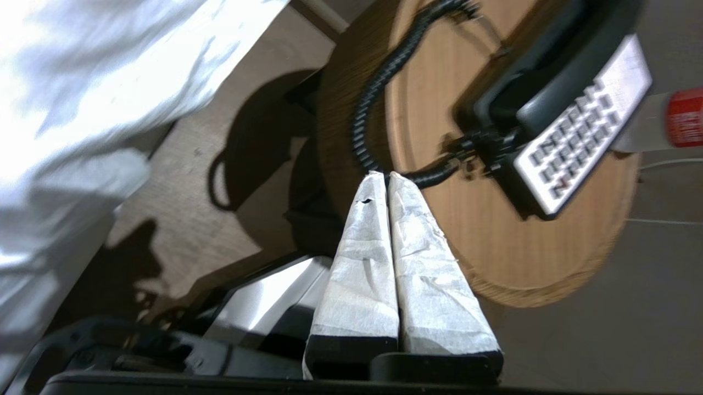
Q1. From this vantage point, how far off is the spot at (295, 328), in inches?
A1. 26.9 in

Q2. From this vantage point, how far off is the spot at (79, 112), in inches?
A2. 7.1 in

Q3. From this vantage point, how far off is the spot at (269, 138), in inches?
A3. 36.8 in

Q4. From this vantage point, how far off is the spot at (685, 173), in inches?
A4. 31.6 in

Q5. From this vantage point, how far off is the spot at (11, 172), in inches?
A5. 6.3 in

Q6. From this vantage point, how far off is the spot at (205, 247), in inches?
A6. 35.7 in

